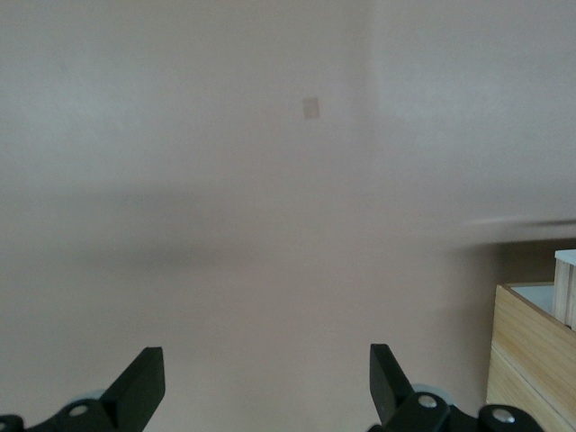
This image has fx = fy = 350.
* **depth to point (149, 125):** 534 millimetres
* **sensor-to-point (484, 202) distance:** 557 millimetres
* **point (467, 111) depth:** 526 millimetres
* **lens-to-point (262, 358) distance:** 624 millimetres
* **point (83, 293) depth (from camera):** 599 millimetres
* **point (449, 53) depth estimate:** 508 millimetres
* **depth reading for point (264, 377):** 633 millimetres
